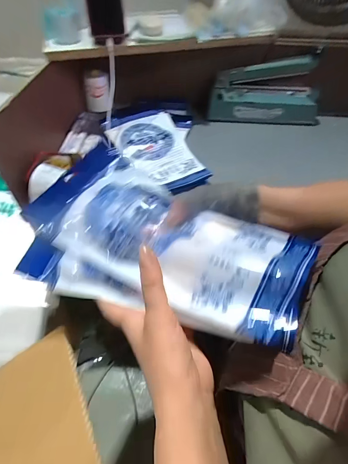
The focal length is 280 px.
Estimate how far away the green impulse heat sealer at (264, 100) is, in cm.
77.6
